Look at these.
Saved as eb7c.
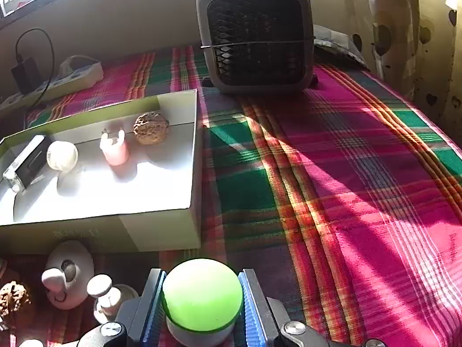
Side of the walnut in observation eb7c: left.
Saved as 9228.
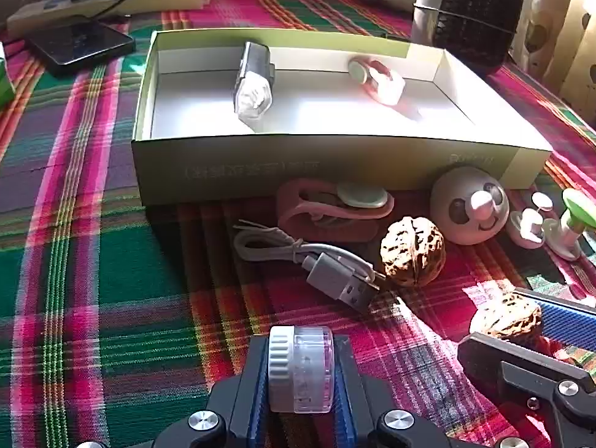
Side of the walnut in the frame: right.
